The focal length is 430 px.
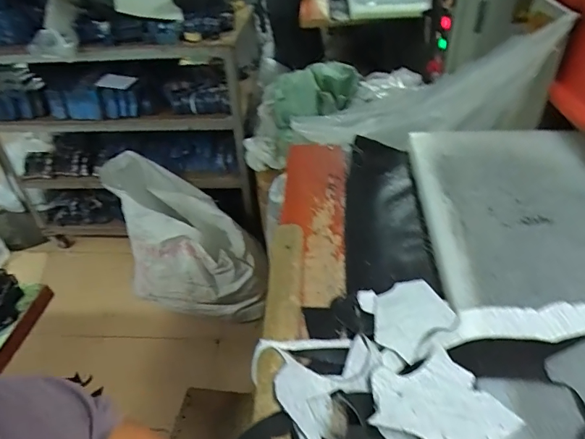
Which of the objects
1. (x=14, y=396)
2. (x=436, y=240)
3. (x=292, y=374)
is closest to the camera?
(x=14, y=396)

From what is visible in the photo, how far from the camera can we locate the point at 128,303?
1754 millimetres

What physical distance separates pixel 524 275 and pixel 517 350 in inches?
4.88

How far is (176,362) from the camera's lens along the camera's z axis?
1.741 meters

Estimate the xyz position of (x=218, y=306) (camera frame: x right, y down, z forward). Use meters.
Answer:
(-0.301, 0.354, 1.730)

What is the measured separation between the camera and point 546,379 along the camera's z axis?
452mm

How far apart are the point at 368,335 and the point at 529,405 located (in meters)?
0.182

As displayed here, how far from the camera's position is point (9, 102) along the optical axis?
1.462 m

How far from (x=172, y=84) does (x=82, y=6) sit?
400mm

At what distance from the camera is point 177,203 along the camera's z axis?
1.750m

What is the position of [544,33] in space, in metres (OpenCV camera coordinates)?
(0.454, -0.335, 0.769)

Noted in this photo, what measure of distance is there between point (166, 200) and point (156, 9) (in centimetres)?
73.0

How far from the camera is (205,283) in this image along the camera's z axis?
1606 mm

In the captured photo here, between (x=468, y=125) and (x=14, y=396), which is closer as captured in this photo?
(x=14, y=396)

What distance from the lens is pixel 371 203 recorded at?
74.7 cm

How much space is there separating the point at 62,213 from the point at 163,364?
2.740ft

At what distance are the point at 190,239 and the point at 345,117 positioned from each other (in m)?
0.739

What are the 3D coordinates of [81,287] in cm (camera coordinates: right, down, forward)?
(-89.2, 28.6, 180.1)

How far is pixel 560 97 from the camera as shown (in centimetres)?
82.0

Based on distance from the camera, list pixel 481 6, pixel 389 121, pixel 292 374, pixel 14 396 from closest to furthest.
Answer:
pixel 14 396
pixel 292 374
pixel 389 121
pixel 481 6

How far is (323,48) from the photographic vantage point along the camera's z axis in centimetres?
199.3

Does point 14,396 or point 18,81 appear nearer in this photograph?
point 14,396

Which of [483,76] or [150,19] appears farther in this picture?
[150,19]
